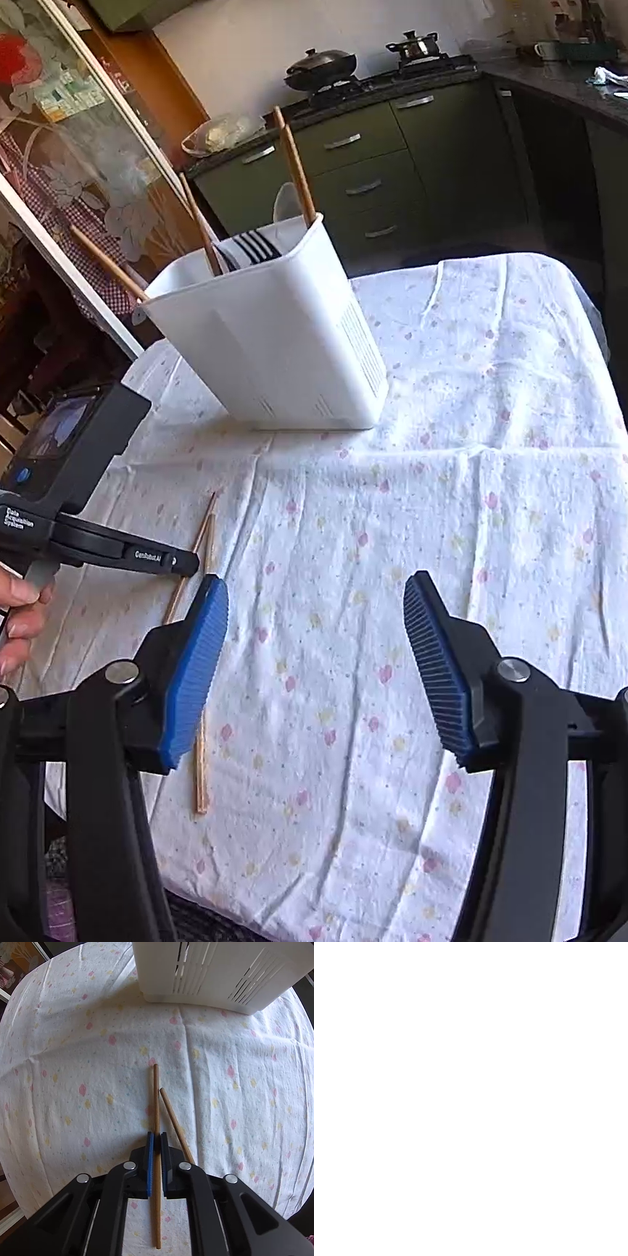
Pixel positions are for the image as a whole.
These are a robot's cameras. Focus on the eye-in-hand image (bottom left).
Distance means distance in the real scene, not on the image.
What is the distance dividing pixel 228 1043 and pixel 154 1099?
9.2 centimetres

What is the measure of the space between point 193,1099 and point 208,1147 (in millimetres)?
48

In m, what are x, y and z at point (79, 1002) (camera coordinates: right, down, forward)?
(-0.092, -0.116, 0.131)

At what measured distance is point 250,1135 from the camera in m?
0.129

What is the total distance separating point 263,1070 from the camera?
0.130 meters

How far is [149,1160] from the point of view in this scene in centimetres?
8.6

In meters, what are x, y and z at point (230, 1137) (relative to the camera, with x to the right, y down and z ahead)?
(0.071, 0.037, 0.129)

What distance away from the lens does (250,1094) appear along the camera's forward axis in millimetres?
130

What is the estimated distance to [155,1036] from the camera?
12.8 centimetres

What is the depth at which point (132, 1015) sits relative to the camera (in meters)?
0.131

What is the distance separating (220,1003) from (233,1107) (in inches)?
4.24

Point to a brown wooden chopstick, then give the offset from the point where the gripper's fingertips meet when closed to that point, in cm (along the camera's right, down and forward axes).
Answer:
(156,1099), offset (0.0, -3.6, -0.3)

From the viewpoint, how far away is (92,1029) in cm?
13.0

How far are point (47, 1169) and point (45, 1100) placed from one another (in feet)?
0.277

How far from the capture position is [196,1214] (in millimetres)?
46

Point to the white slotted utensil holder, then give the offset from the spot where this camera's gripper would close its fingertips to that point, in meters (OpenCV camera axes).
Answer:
(205, 978), offset (0.041, -0.135, -0.044)
